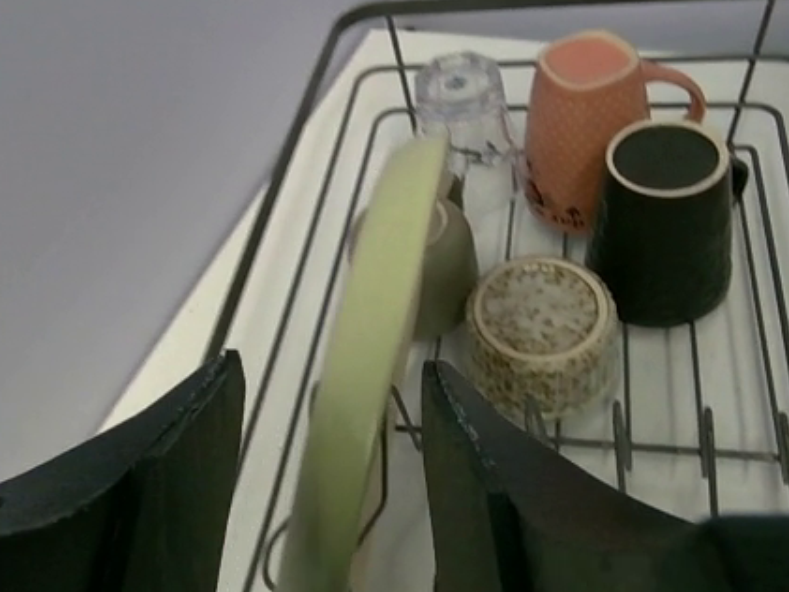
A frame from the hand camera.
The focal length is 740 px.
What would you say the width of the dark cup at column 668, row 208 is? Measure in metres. 0.059 metres
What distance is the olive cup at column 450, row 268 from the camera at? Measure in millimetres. 347 millimetres
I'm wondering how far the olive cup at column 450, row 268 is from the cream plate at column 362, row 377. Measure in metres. 0.203 metres
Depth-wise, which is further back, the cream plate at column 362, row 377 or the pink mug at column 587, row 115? the pink mug
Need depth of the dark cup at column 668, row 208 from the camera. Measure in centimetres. 30.5 centimetres
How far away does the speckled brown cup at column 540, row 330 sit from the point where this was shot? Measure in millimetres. 319 millimetres
